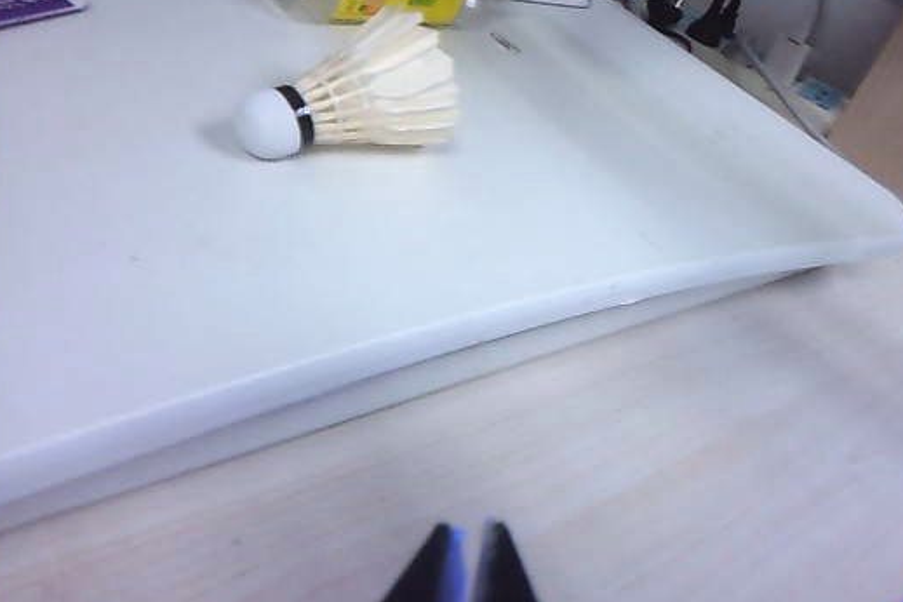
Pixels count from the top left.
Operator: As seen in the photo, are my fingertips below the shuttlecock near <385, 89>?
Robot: yep
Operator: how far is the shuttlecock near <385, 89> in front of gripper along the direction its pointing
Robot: 24.7 cm
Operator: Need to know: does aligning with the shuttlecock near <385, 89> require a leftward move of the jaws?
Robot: yep
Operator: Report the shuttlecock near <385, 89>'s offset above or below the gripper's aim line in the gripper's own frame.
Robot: 2.8 cm down
